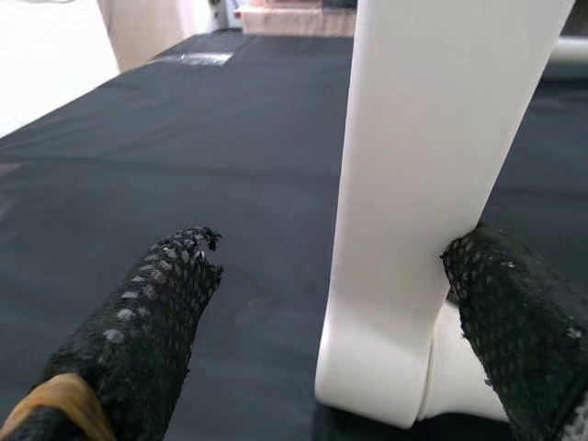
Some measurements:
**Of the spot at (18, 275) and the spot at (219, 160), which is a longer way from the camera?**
spot at (219, 160)

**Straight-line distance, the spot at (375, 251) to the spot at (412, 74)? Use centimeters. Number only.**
4.6

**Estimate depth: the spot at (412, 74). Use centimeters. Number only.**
7.7

